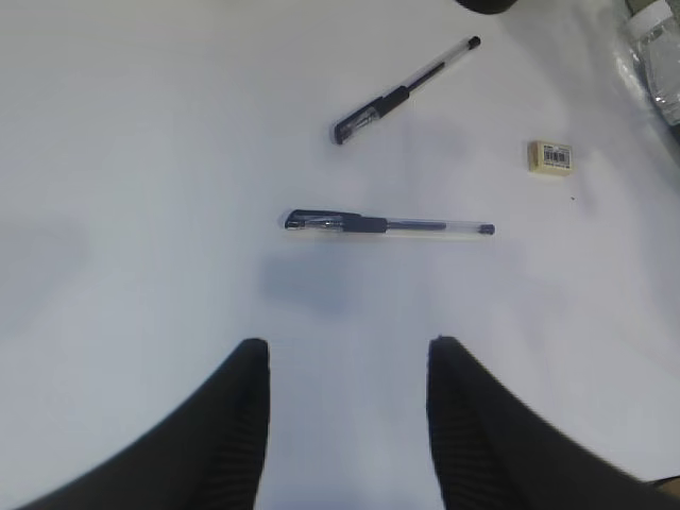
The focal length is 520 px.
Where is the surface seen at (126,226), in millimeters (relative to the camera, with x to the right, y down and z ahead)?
(-123, -6, 303)

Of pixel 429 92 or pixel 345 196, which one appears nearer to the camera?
pixel 345 196

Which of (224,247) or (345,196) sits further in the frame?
(345,196)

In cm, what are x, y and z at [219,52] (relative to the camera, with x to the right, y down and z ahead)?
(-7.9, -12.1, 34.4)

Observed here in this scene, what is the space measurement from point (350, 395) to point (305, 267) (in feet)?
0.27

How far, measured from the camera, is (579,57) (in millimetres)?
442

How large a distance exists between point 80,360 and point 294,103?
0.20 metres

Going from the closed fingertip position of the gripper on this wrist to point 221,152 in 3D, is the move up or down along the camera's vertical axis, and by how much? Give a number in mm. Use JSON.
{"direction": "up", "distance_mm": 85}

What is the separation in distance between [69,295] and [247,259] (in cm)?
9.7

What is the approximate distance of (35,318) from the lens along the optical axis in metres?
0.28

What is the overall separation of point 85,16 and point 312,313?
22.9cm

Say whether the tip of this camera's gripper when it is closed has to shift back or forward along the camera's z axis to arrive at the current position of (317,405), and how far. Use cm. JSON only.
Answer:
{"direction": "forward", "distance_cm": 19.2}

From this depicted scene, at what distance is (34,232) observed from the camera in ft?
0.94

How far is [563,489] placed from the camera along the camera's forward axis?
0.212 feet

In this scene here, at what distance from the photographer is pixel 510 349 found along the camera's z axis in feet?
1.19

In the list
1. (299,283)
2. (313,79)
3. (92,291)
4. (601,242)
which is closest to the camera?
(92,291)

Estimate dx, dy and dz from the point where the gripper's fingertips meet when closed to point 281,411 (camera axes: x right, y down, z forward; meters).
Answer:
(-0.037, 0.070, 0.185)

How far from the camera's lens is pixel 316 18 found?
0.37 meters

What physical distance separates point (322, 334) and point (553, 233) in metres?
0.20

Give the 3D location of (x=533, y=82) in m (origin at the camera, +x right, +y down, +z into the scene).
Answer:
(0.154, -0.124, 0.421)

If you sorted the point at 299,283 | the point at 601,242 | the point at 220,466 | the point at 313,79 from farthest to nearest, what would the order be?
the point at 601,242 → the point at 313,79 → the point at 299,283 → the point at 220,466

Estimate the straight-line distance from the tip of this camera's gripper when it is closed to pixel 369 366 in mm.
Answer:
214

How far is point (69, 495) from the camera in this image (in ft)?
0.21

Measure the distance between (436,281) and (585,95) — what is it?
0.709 ft

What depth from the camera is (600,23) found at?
45.9 cm

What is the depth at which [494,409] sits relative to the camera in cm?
8.6
